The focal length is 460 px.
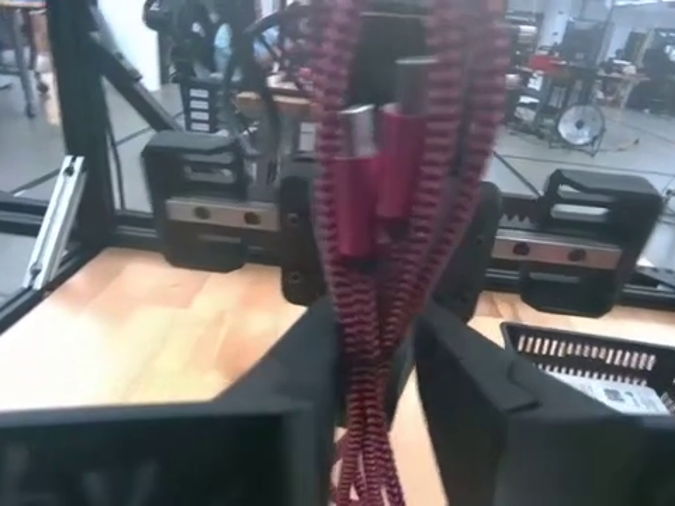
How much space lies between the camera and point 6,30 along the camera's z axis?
3934mm

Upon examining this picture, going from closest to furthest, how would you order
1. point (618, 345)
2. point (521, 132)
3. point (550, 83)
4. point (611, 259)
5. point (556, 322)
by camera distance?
1. point (611, 259)
2. point (618, 345)
3. point (556, 322)
4. point (550, 83)
5. point (521, 132)

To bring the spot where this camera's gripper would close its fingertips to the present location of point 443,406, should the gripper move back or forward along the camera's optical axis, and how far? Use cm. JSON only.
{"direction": "back", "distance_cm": 2.4}

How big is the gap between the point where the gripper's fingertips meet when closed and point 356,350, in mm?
20

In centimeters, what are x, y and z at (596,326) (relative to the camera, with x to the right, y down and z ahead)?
(28.9, 8.2, 49.9)

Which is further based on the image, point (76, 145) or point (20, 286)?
point (76, 145)

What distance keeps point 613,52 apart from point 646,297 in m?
4.873

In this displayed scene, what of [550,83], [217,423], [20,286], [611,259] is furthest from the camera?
[550,83]

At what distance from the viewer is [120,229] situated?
55.9cm

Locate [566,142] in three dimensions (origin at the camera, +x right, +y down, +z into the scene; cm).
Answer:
(242.9, -117.2, 477.1)

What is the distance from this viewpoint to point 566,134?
15.551ft

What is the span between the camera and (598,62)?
442.2 centimetres

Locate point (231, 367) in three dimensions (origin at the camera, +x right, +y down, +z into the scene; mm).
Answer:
(-89, 97, 387)

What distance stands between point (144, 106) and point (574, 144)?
16.823ft

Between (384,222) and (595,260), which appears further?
(595,260)

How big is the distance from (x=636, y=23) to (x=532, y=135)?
135.0 centimetres

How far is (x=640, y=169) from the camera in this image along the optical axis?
13.286 feet

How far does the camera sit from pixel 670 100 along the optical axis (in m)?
4.213

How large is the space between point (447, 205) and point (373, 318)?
2.6 centimetres

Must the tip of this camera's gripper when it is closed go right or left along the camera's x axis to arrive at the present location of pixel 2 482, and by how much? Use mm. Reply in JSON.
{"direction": "left", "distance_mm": 38}

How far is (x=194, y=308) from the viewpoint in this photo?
45.7 centimetres

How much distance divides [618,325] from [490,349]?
522 mm

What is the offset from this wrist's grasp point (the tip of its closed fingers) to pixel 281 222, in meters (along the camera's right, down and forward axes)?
(-0.033, -0.029, 0.063)

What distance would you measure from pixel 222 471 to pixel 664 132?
554.3cm

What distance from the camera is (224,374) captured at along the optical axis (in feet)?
1.238

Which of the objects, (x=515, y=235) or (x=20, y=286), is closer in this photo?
(x=515, y=235)

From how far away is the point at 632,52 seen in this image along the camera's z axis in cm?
425.8
